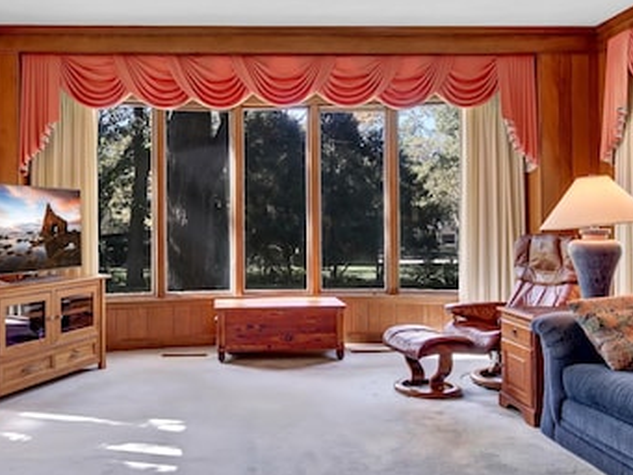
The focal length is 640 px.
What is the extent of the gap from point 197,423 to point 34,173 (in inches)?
112

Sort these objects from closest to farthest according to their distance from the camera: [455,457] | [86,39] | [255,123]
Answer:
1. [455,457]
2. [86,39]
3. [255,123]

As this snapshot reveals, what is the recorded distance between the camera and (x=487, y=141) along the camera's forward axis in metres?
5.89

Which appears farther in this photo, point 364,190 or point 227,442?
point 364,190

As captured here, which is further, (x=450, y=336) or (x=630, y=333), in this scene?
(x=450, y=336)

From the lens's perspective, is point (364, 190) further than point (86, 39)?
Yes

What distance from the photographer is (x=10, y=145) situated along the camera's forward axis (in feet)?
16.2

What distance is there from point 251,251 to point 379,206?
131cm

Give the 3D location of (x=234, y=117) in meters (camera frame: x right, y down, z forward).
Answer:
(-0.79, -1.14, 5.97)

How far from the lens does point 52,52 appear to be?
16.6 feet

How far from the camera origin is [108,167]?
18.8ft

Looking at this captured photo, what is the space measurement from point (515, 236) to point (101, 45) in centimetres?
392

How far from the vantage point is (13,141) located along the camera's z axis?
496 cm

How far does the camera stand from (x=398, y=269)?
244 inches

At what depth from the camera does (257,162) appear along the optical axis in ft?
19.9

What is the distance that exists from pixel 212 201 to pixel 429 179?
6.82ft

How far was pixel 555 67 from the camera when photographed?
5.68m

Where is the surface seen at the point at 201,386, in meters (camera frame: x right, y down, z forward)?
(-0.83, 1.07, 4.47)

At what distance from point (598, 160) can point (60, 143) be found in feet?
15.1

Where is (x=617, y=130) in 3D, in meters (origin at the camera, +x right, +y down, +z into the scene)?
(2.32, -0.83, 5.25)

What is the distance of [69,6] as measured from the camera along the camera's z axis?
455cm

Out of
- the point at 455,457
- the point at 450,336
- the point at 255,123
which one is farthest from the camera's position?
the point at 255,123

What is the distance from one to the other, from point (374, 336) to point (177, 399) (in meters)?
2.47
